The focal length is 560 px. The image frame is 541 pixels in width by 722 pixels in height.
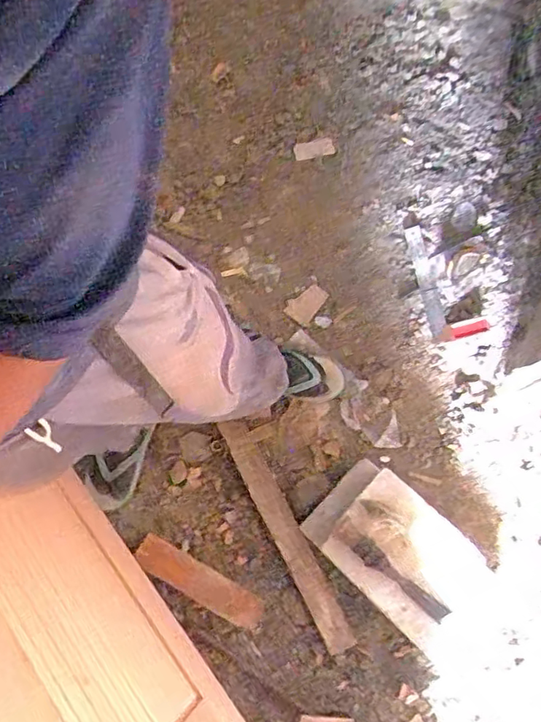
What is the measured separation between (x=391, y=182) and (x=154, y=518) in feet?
3.020

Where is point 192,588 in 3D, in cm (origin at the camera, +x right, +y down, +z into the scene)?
(-15.4, 44.5, 109.4)

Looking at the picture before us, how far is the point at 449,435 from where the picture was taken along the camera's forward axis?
44.89 inches

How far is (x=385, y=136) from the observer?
1345mm

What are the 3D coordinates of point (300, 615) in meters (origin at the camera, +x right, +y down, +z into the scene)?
(0.058, 0.487, 1.070)

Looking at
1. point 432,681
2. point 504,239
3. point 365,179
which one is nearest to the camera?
point 432,681

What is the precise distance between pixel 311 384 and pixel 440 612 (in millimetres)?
504

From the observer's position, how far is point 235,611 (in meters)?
1.078

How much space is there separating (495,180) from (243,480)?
881mm

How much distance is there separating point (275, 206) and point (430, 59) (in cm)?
51.6

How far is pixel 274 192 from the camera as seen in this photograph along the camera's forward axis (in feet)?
4.739

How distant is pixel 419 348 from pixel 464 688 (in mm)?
672

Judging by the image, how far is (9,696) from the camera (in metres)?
0.532

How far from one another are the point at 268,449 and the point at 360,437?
0.198 meters

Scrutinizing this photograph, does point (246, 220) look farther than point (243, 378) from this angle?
Yes

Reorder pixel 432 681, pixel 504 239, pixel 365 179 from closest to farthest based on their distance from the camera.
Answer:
pixel 432 681 → pixel 504 239 → pixel 365 179

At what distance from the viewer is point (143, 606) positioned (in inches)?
36.04

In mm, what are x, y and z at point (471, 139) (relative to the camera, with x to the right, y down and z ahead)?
(451, -497, 1254)

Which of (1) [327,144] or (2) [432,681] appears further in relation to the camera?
(1) [327,144]

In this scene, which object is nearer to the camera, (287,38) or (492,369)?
(492,369)

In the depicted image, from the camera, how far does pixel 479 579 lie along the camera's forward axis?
3.314ft

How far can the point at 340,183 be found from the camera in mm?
1386

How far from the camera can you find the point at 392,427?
3.811 feet
